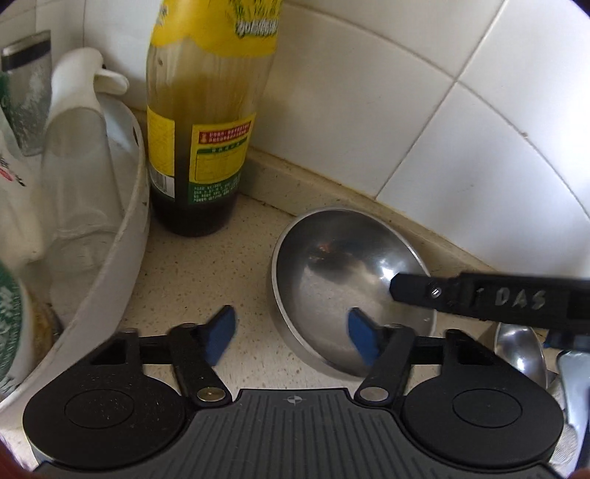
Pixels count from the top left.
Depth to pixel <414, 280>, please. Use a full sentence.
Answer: Pixel <414, 280> lies at roughly 147 mm from the camera.
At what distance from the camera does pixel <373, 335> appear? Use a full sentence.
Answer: The camera's distance to pixel <373, 335> comes out to 103 mm.
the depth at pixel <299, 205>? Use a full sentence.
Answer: The z-distance from the camera to pixel <299, 205> is 235 mm.
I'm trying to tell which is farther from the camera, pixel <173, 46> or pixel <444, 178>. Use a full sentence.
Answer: In terms of distance to the camera, between pixel <173, 46> and pixel <444, 178> the larger belongs to pixel <444, 178>.
